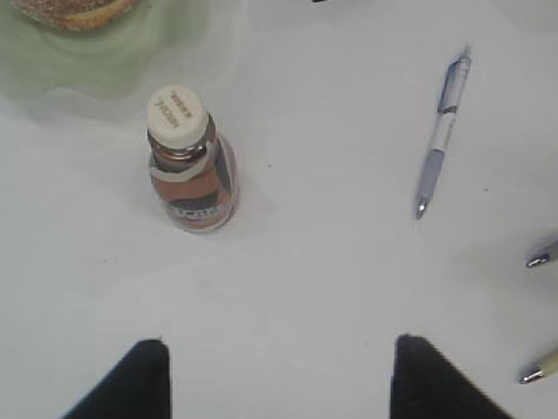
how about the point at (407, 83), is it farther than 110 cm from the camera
nope
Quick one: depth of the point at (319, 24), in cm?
54.2
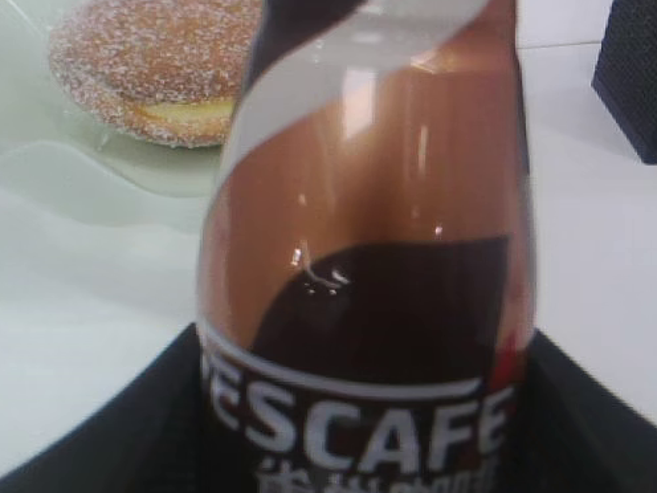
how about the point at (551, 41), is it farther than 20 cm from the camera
yep
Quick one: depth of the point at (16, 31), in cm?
28.2
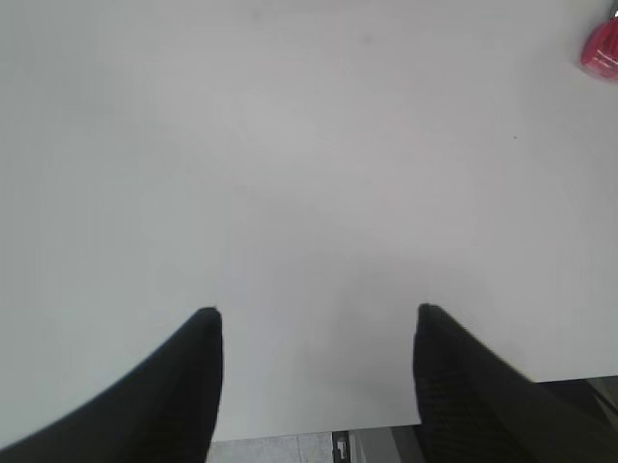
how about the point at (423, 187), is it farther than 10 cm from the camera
yep
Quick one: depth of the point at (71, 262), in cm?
35.9
